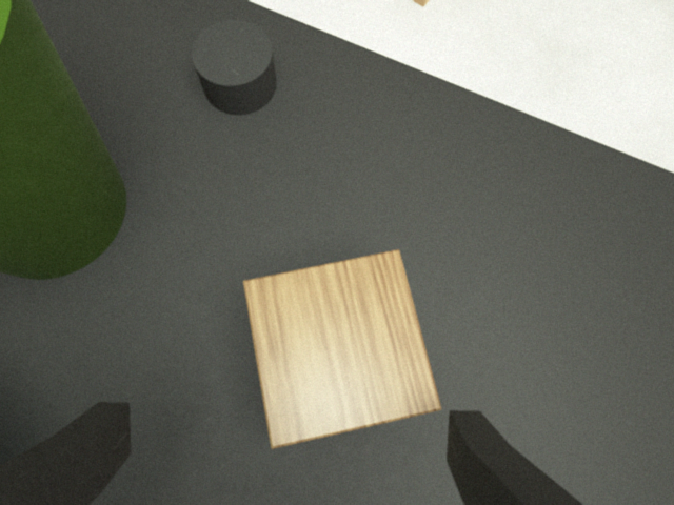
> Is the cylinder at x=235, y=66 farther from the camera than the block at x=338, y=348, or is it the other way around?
cylinder
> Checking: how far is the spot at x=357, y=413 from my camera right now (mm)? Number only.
143
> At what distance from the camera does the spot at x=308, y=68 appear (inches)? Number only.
9.3
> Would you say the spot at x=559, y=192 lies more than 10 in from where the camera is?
no
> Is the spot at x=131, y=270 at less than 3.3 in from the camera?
no
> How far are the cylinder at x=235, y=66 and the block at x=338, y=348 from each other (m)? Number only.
0.128
